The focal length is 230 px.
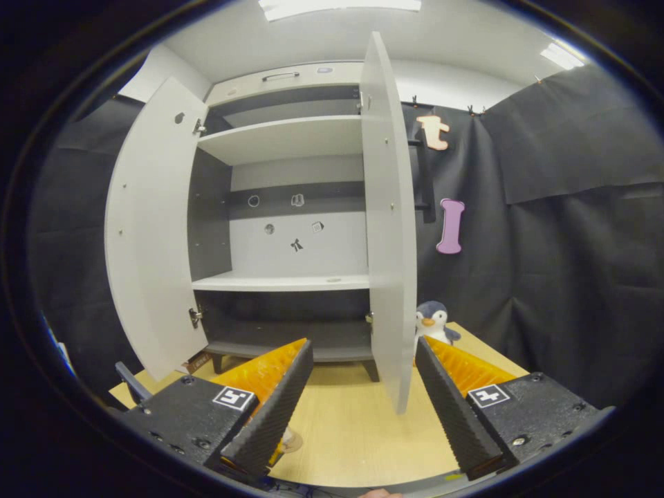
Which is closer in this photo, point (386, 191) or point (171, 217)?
point (386, 191)

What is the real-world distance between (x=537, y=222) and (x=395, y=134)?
0.971 metres

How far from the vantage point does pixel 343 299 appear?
819mm

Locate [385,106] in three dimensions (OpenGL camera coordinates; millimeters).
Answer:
(68, 231, -246)

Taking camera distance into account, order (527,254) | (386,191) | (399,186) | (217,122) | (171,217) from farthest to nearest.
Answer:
(527,254) > (217,122) > (171,217) > (386,191) > (399,186)

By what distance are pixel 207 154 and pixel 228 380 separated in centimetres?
71.9

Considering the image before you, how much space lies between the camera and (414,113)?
975 mm

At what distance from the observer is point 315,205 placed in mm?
783

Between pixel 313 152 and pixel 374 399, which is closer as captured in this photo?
pixel 374 399

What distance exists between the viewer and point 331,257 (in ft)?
2.611

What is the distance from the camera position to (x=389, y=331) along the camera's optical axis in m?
0.315

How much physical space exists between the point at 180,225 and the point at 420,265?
99.4 centimetres

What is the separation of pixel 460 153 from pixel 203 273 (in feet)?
4.238

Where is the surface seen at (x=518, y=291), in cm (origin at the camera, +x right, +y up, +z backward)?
(95.8, -24.9, -82.7)

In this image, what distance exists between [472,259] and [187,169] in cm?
123.6

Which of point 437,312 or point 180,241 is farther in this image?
point 437,312

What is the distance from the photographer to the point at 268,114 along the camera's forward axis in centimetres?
60.7

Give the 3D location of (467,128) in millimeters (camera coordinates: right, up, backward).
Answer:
(733, 792, -900)

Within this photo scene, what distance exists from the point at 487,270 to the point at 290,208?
997 millimetres

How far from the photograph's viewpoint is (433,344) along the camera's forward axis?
12.3 centimetres

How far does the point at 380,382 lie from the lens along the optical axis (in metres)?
0.541

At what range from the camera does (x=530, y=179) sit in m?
0.665

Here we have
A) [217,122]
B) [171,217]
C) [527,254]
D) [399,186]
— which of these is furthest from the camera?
[527,254]
